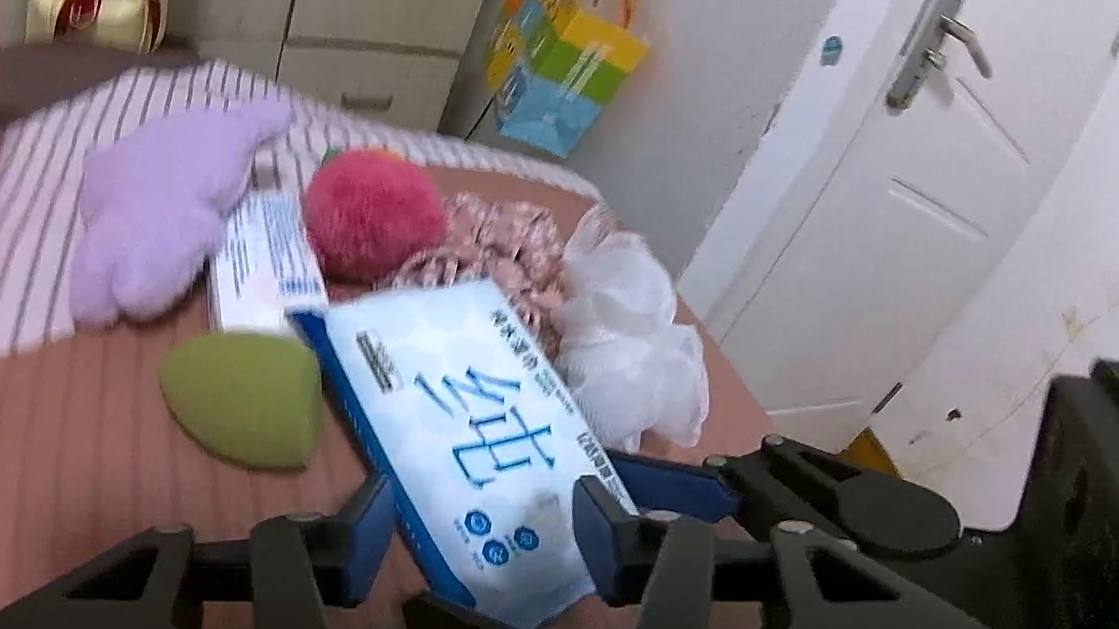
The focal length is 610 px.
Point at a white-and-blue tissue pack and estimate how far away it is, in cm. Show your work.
Position in the image: (454, 404)
Edge pixels: (402, 291), (564, 609)
Size in the image = sqrt((564 - 402)**2 + (609 - 291)**2) = 357 px
True size ~ 10.9 cm
Distance = focal length * true size / size in the image = 610 * 10.9 / 357 = 18.6 cm
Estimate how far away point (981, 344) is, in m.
1.03
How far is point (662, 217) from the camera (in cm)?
67.5
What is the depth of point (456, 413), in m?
0.18
